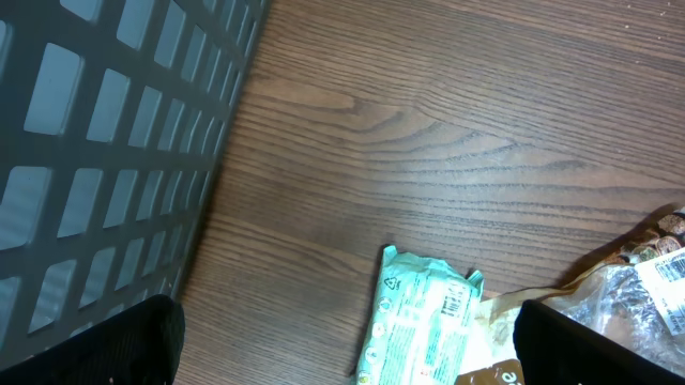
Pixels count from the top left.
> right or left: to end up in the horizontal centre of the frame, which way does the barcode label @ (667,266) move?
left
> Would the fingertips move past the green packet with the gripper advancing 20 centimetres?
yes
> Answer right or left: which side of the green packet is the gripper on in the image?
left
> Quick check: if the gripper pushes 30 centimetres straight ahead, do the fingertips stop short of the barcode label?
no
